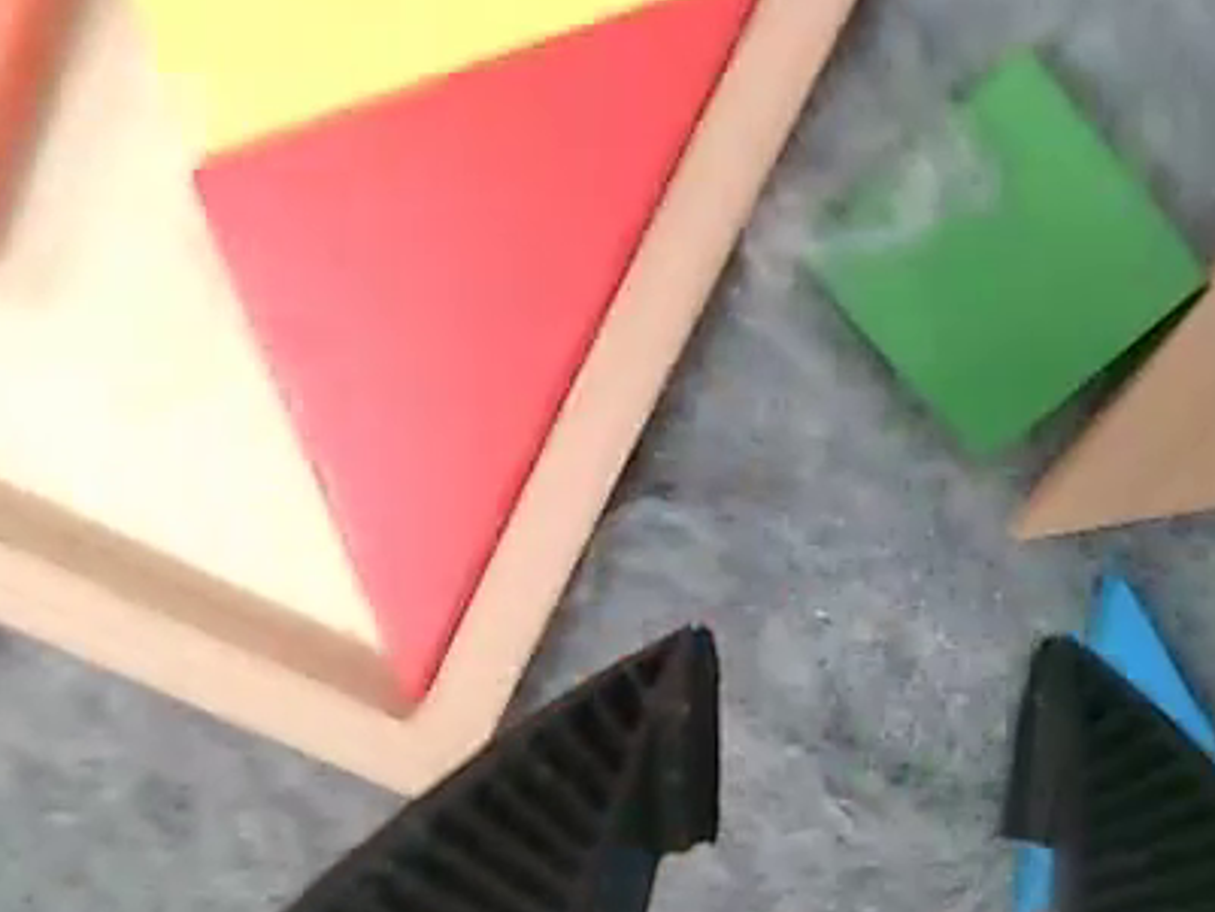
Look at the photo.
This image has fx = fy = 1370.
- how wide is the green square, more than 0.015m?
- yes
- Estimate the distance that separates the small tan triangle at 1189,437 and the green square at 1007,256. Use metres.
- Roughly 0.034m in a straight line.
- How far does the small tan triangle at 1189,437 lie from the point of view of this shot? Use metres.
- It's 0.172m away.
